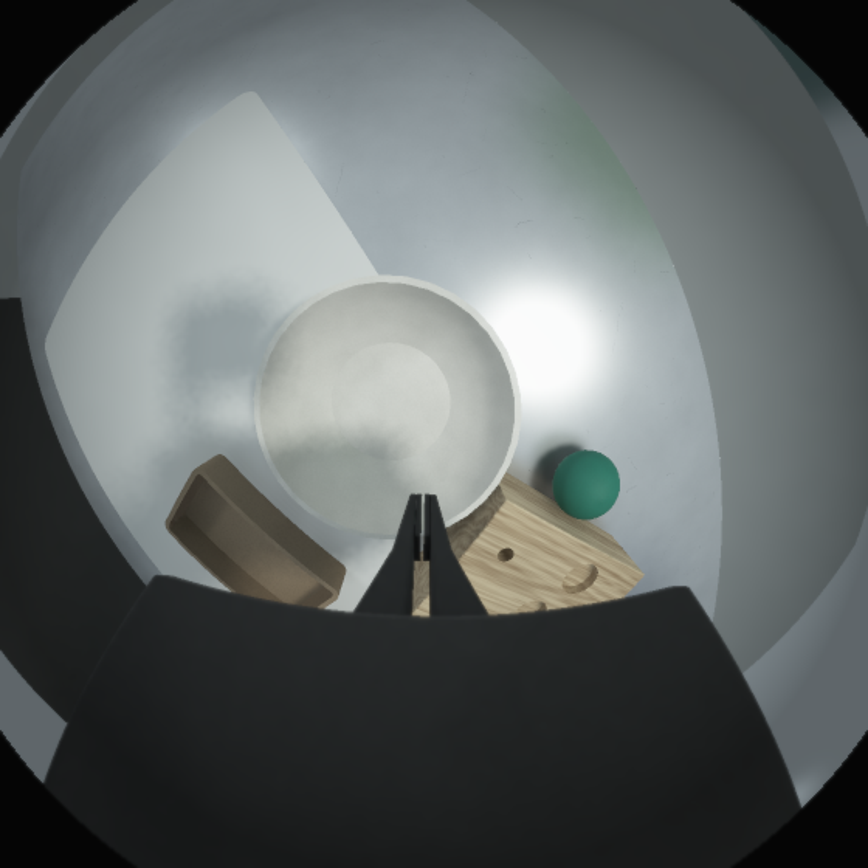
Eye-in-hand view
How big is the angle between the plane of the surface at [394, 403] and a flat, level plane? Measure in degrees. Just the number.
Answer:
0
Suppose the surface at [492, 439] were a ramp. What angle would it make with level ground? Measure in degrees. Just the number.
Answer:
63
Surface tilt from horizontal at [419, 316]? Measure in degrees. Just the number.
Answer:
52
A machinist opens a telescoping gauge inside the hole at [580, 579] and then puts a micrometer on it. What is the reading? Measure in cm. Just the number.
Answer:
2.2
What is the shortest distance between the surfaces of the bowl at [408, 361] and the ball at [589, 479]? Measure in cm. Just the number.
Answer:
4.1
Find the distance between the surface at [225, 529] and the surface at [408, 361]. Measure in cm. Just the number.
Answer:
17.2
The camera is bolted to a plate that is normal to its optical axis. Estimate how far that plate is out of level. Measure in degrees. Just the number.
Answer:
16
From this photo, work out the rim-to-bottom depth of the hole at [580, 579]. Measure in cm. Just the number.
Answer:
0.6
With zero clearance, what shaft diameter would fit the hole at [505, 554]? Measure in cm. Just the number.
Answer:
0.8
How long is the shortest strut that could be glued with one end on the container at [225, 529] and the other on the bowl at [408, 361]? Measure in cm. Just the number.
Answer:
4.5
